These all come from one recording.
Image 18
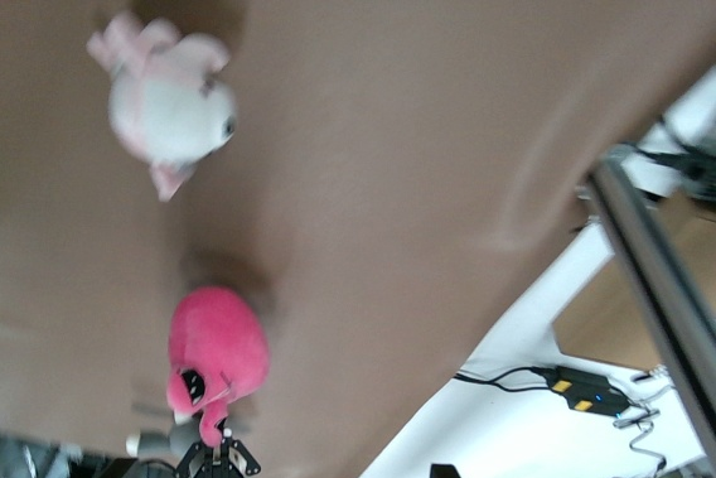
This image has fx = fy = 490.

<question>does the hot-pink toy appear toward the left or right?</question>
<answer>Left</answer>
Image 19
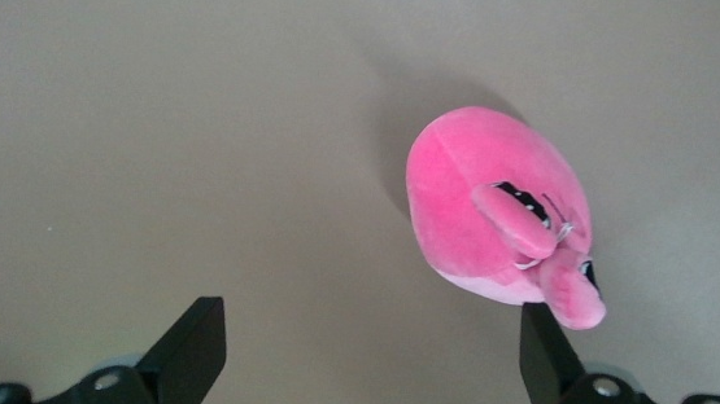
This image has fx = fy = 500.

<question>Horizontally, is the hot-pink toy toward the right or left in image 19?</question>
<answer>Right</answer>
